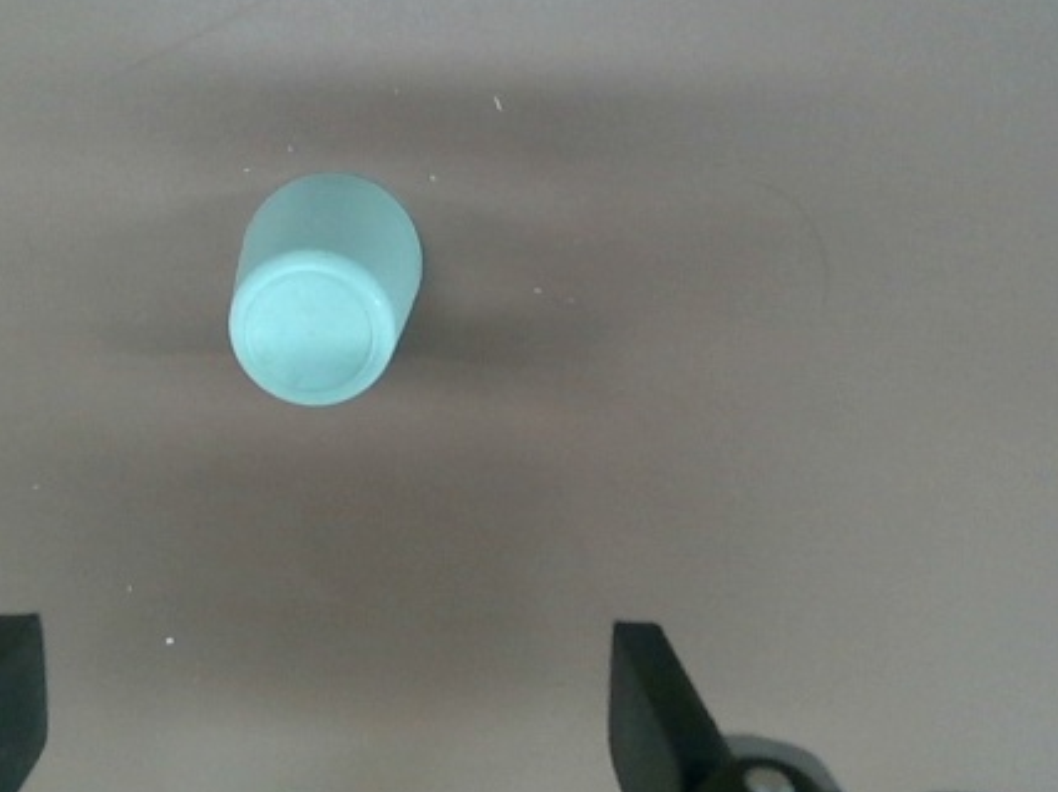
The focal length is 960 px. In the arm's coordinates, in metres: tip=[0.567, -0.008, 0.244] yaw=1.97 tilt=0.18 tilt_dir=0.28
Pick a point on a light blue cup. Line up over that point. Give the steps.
Light blue cup: at (331, 254)
Spot straight below the gripper: (374, 326)
Error right in the picture ≈ -0.014 m
Error up in the picture ≈ 0.024 m
Picture right, in the arm's axes = (cos(yaw), sin(yaw)) = (cos(1.97), sin(1.97)) = (-0.389, 0.921)
Picture up, in the arm's axes = (-sin(yaw), cos(yaw)) = (-0.921, -0.389)
Move = error right * picture right + error up * picture up = -0.014 * (-0.389, 0.921) + 0.024 * (-0.921, -0.389) = (-0.017, -0.022) m
Goal = tip + move = (0.567, -0.008) + (-0.017, -0.022) = (0.550, -0.030) m
Length of the move = sqrt((-0.017)^2 + (-0.022)^2) = 0.028 m
Lined up before the move (within 0.02 m)? 0.028 >= 0.02, so no
